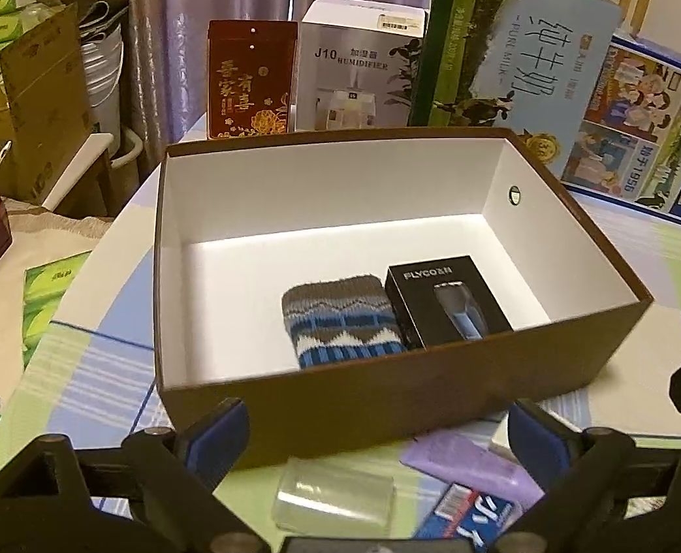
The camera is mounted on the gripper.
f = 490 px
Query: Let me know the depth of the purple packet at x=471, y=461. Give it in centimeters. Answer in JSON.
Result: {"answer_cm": 32.1}
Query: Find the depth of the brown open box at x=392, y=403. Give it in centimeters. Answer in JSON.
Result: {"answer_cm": 29.6}
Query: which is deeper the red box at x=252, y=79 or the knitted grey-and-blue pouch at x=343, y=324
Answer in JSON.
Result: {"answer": "red box"}
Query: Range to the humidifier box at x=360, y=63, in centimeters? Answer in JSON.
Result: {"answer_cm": 49.8}
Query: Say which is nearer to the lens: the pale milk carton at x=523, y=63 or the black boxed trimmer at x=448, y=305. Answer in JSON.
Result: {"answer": "black boxed trimmer"}
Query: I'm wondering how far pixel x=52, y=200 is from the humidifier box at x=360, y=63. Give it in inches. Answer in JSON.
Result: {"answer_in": 35.0}
